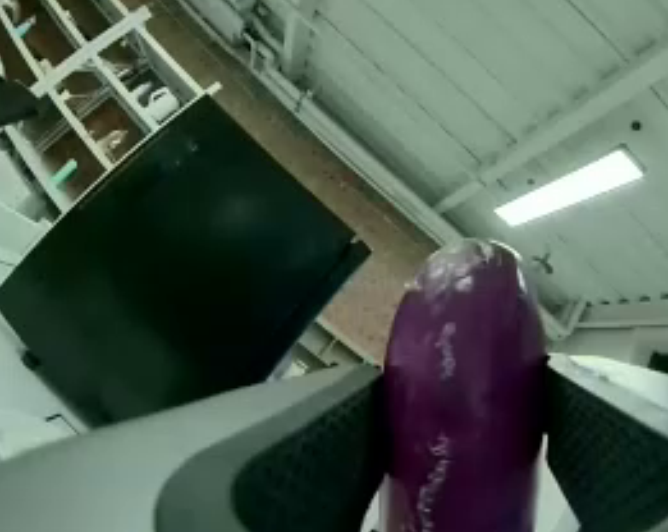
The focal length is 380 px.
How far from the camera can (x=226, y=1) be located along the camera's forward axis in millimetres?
3019

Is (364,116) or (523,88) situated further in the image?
(364,116)

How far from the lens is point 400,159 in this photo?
3.58 metres

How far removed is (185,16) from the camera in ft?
11.30

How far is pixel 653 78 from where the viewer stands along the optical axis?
1122 mm

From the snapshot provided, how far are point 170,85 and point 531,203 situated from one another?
3.03 m

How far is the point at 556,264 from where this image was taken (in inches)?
123.25

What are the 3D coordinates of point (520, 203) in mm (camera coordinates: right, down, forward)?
(1165, -371, 2230)

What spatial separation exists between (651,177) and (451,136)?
151.1 centimetres

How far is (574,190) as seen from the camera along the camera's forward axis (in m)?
1.79

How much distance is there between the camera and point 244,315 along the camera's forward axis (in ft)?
1.95

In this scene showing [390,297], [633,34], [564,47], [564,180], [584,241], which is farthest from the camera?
[390,297]

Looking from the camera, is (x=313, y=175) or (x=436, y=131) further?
(x=313, y=175)

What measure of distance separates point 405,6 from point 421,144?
1.27 m

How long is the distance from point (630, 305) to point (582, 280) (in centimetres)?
50.2

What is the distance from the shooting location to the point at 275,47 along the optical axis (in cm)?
319.4

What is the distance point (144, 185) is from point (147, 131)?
2.69 m

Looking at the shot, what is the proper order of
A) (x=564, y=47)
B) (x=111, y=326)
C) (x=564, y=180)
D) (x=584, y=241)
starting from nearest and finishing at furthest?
(x=111, y=326), (x=564, y=47), (x=564, y=180), (x=584, y=241)

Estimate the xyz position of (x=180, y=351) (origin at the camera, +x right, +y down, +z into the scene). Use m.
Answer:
(-0.218, 0.124, 0.576)

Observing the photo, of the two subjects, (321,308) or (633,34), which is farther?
(633,34)

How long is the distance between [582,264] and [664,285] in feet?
2.35

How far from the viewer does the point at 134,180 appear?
23.05 inches

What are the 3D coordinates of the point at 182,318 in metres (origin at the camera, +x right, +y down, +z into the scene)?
(-0.215, 0.077, 0.580)
